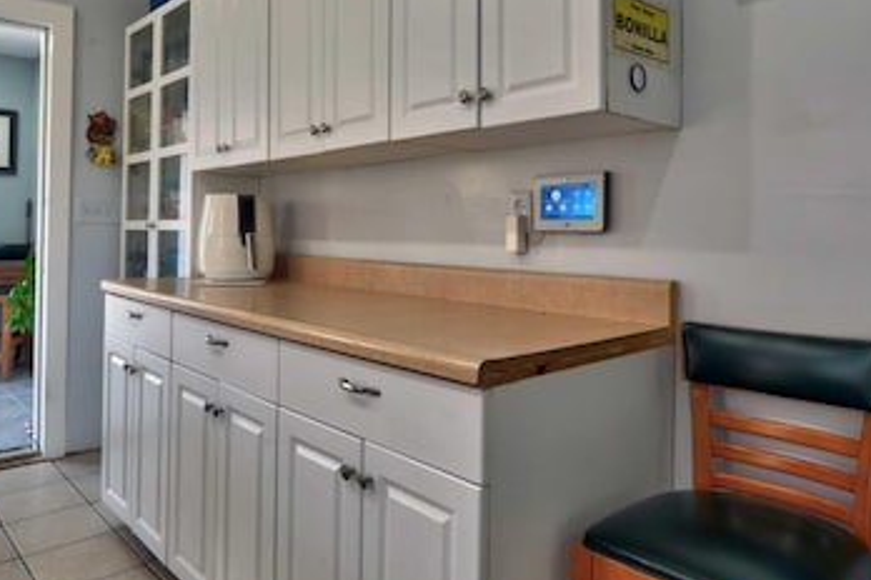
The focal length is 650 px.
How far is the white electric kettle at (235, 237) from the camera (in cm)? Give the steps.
Endpoints: (235, 192), (235, 282)
Real size ≈ 32.6 cm
Size in pixels = 282 - 192 = 90 px
Distance from the camera = focal length · real size / size in pixels = 650 · 32.6 / 90 = 235.4 cm
